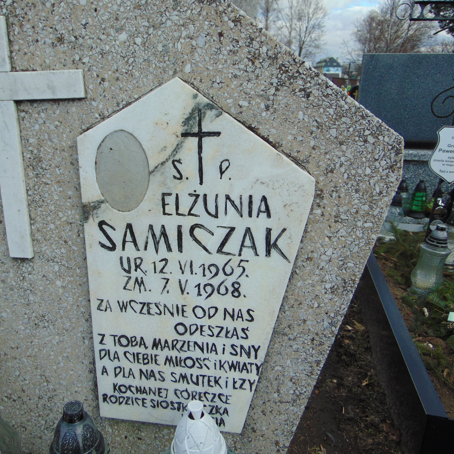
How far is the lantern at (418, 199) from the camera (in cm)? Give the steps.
Edges: (424, 181), (415, 218)
Actual span ~ 23.4 cm
Apparent span = sqrt((424 - 415)**2 + (218 - 181)**2) = 38 px
Focal length ~ 440 px
Depth = focal length * actual span / apparent span = 440 * 23.4 / 38 = 270.9 cm
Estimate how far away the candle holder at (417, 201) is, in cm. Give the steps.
Edges: (420, 180), (416, 218)
Actual span ~ 23.5 cm
Apparent span = sqrt((420 - 416)**2 + (218 - 180)**2) = 38 px
Depth = focal length * actual span / apparent span = 440 * 23.5 / 38 = 272.1 cm
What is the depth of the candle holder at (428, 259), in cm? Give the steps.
Edges: (440, 224), (422, 294)
Actual span ~ 28.5 cm
Apparent span = sqrt((440 - 422)**2 + (294 - 224)**2) = 72 px
Depth = focal length * actual span / apparent span = 440 * 28.5 / 72 = 174.2 cm
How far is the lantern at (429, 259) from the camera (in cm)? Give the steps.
Edges: (440, 224), (422, 294)
Actual span ~ 28.4 cm
Apparent span = sqrt((440 - 422)**2 + (294 - 224)**2) = 72 px
Depth = focal length * actual span / apparent span = 440 * 28.4 / 72 = 173.6 cm
